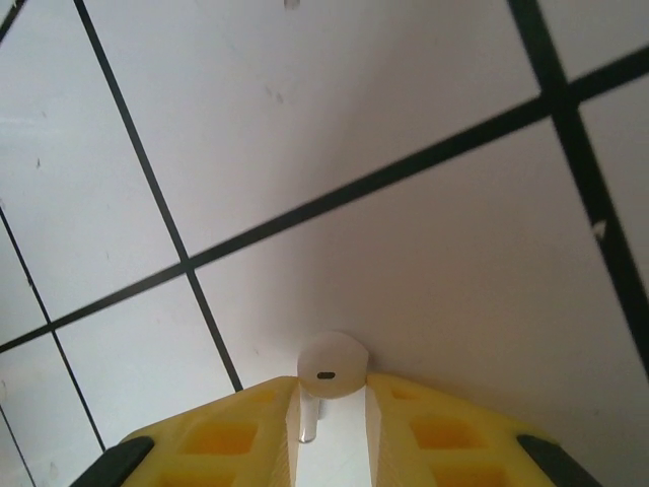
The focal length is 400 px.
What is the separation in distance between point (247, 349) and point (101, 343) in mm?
77

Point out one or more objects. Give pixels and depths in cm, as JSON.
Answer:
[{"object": "white earbud", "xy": [332, 363], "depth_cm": 9.4}]

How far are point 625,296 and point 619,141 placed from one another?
0.083 feet

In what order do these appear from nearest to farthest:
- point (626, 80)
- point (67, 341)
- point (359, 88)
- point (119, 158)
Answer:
point (626, 80), point (359, 88), point (119, 158), point (67, 341)

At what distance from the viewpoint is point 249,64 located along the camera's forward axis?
0.09 metres

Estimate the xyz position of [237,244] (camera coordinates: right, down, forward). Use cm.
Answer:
(-2.3, -0.1, 10.6)

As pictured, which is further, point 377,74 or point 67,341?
point 67,341

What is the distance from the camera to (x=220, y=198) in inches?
4.15

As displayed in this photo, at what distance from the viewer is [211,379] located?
0.12 meters

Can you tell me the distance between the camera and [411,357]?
0.09m

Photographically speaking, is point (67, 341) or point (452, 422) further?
point (67, 341)

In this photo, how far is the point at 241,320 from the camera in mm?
112

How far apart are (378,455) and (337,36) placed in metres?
0.08

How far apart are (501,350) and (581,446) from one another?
0.88 inches

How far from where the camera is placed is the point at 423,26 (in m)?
0.07

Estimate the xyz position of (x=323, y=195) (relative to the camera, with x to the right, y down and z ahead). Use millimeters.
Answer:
(0, -12, 90)

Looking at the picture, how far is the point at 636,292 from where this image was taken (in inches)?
2.55

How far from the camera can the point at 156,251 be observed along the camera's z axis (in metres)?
0.12
